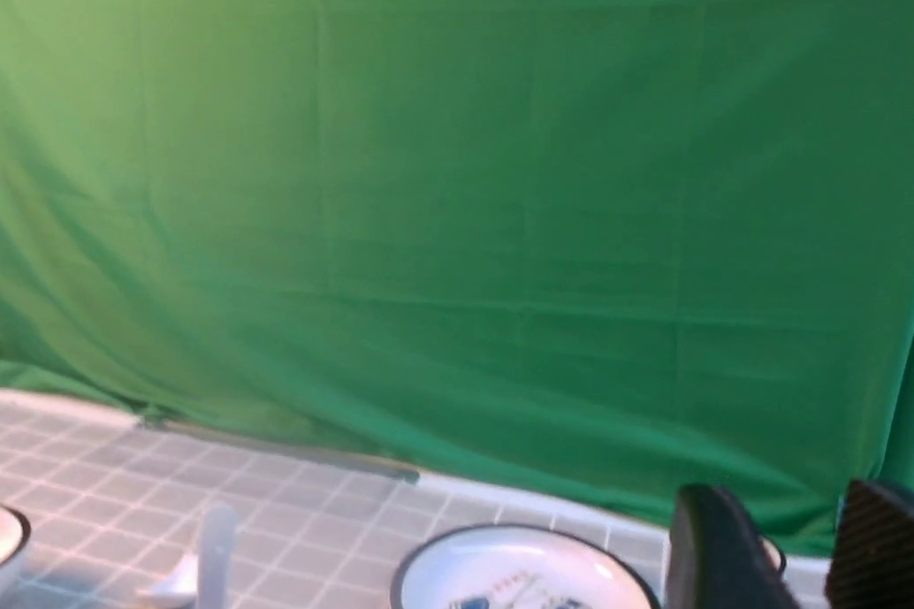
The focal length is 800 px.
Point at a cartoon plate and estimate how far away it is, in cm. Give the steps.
Pixel: (526, 583)
Edge pixels: (393, 579), (643, 579)
Apparent size = 643 − 393 = 250 px
True size ≈ 17.9 cm
Depth = focal length × true size ÷ apparent size = 800 × 17.9 ÷ 250 = 57.3 cm
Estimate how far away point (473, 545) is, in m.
0.62
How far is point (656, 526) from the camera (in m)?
0.70
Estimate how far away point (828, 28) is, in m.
0.58
